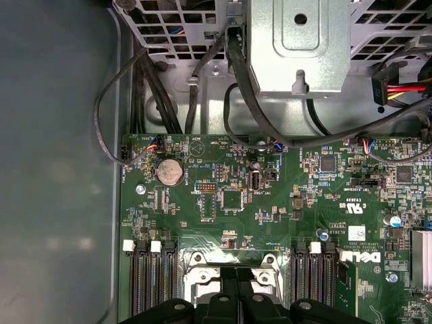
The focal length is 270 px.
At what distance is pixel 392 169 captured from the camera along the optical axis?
20.5 cm

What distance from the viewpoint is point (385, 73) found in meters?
0.166

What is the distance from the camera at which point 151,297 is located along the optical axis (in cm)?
20.6

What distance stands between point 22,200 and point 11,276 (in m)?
0.031

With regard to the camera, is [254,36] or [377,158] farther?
[377,158]

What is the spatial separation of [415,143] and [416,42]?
0.074 metres

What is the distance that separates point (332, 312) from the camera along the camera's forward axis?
0.094 metres

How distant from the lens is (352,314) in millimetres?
174

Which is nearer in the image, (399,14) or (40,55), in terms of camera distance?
(40,55)

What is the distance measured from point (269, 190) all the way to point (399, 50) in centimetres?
14.2

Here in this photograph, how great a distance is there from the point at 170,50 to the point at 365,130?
15.8cm

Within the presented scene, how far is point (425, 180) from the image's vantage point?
20.3 centimetres

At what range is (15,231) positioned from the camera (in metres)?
0.109

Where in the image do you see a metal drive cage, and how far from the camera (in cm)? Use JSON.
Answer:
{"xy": [297, 47], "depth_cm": 12.8}

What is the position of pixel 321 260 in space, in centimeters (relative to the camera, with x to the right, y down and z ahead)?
(7.9, 7.1, 19.9)

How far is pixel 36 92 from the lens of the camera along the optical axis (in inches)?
4.72

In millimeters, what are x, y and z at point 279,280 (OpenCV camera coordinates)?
(49, 88, 203)

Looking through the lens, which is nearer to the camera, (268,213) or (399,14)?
(399,14)
